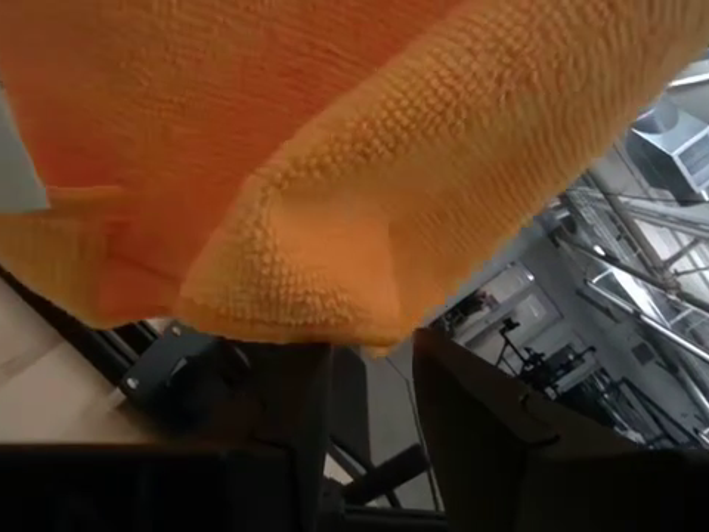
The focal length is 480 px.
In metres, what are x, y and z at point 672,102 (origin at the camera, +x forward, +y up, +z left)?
(3.409, 1.135, -2.209)

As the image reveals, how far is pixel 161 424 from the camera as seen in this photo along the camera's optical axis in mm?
404

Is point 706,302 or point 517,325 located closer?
point 706,302

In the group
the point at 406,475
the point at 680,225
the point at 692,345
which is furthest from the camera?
the point at 692,345

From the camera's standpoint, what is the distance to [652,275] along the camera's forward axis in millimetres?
4504

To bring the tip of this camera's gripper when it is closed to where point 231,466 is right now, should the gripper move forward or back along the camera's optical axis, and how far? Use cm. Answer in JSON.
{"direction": "back", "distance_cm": 7.3}

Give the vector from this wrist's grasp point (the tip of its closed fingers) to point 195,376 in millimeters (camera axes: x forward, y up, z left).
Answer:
(302, -76, 144)

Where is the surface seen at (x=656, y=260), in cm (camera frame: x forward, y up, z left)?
(450.3, 4.7, -277.6)

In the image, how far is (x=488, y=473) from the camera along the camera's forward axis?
6.9 centimetres

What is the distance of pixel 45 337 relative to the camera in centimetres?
36.4

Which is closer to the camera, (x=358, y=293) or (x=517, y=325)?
(x=358, y=293)

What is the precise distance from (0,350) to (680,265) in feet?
16.667

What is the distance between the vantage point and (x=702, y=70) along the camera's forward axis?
10.217ft

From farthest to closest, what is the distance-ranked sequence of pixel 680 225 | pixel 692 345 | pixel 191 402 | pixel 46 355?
pixel 692 345, pixel 680 225, pixel 191 402, pixel 46 355

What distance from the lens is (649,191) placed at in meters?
4.017

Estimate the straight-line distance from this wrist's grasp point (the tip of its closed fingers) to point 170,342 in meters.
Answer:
0.384

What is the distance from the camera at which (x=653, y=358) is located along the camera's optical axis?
178.48 inches

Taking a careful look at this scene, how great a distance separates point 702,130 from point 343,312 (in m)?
4.018

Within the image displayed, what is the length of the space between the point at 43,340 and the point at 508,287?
4929 millimetres

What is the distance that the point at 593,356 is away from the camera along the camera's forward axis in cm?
466.7

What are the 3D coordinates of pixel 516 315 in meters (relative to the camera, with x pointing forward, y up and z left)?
(4.889, -0.500, -1.624)

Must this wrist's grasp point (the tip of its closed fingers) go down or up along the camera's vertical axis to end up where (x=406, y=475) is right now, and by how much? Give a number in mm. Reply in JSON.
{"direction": "down", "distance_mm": 212}

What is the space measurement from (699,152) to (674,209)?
78.0 cm

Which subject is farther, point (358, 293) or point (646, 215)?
point (646, 215)

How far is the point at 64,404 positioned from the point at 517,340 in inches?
193.28

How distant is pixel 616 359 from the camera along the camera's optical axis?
4.614m
